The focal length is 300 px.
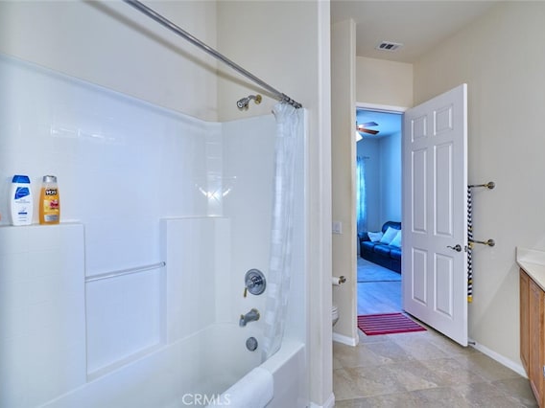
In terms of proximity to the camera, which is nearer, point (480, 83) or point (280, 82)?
point (280, 82)

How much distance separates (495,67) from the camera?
241 cm

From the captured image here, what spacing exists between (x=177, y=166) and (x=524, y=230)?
2566 mm

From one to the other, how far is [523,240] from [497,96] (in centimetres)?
119

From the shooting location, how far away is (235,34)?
2147mm

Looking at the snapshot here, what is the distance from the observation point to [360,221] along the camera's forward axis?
290 inches

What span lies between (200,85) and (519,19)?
2479 millimetres

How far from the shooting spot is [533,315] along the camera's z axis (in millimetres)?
1808

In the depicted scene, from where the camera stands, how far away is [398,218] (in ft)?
22.5

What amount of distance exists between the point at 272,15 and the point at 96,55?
3.65 feet

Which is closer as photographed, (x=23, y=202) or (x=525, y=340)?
(x=23, y=202)

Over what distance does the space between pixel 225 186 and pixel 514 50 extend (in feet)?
8.11

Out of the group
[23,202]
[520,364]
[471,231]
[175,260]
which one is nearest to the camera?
[23,202]

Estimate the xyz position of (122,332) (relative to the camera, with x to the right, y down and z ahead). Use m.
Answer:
(-0.78, 0.68, 1.58)

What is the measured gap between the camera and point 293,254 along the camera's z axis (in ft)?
5.91

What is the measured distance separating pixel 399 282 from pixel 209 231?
156 inches

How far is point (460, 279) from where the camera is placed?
252 centimetres

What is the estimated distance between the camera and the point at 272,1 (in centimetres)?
198

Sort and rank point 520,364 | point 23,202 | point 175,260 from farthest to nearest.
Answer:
point 520,364
point 175,260
point 23,202

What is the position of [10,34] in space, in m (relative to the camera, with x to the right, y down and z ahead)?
(-1.05, -0.68, 1.23)

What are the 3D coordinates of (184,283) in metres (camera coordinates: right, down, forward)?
(-0.55, 0.50, 1.88)

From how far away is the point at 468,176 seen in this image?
106 inches

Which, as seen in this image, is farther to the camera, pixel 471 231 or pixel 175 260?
pixel 471 231
